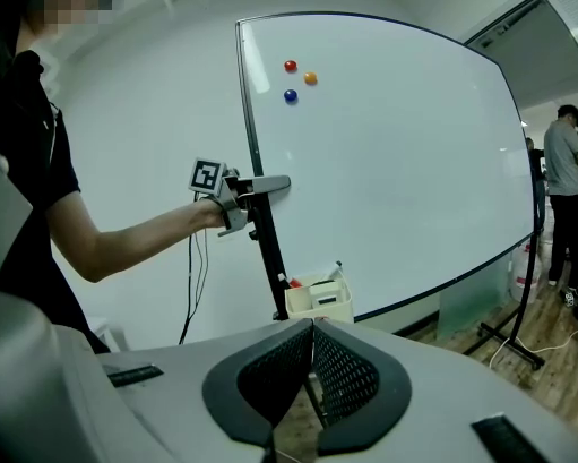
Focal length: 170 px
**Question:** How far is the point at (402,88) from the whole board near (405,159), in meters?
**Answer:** They're about 0.187 m apart.

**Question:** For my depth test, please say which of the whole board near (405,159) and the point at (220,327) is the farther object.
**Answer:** The point at (220,327) is farther.

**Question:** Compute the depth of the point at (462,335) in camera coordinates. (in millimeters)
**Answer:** 706 mm from the camera.

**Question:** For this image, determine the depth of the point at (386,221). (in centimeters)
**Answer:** I'd estimate 32.2 cm.

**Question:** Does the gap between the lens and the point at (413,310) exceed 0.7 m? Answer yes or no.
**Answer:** yes

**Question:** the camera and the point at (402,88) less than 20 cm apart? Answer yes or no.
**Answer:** no

